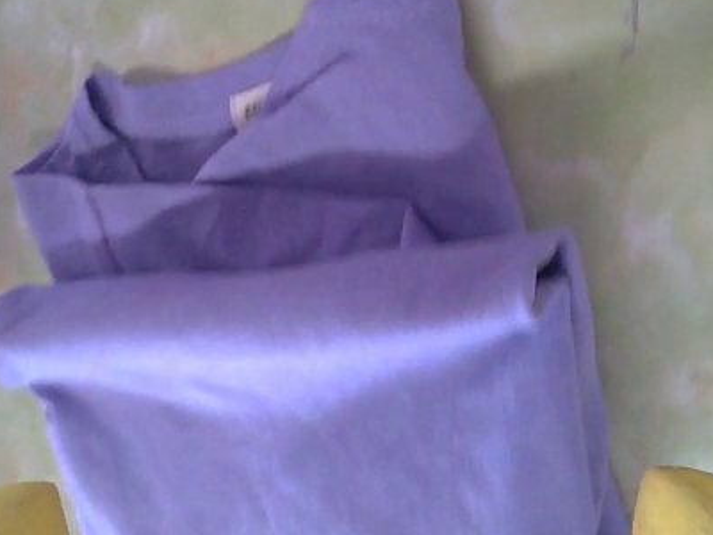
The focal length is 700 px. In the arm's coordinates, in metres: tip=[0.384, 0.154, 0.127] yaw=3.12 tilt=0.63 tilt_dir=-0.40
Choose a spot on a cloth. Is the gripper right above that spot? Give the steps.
Cloth: at (305, 350)
Going straight down, the gripper lands at: (537, 339)
Gap right in the picture ≈ -0.056 m
Gap up in the picture ≈ -0.010 m
Picture right, in the arm's axes = (cos(yaw), sin(yaw)) = (cos(3.12), sin(3.12)) = (-1.000, 0.022)
Picture up, in the arm's axes = (-sin(yaw), cos(yaw)) = (-0.022, -1.000)
Move = gap right * picture right + gap up * picture up = -0.056 * (-1.000, 0.022) + (-0.010) * (-0.022, -1.000) = (0.056, 0.009) m
New position = tip + move = (0.384, 0.154) + (0.056, 0.009) = (0.440, 0.163) m
Distance to move = sqrt(0.056^2 + 0.009^2) = 0.057 m
Lined up (within 0.02 m)? 0.057 >= 0.02, so no
